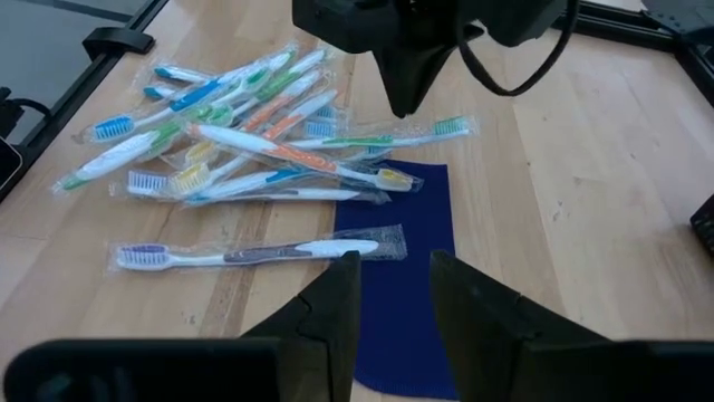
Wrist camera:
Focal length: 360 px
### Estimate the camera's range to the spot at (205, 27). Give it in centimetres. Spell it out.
forty-one centimetres

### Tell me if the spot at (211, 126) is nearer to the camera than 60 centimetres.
yes

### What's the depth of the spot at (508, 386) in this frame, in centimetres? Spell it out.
six centimetres

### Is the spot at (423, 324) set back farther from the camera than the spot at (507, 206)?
no

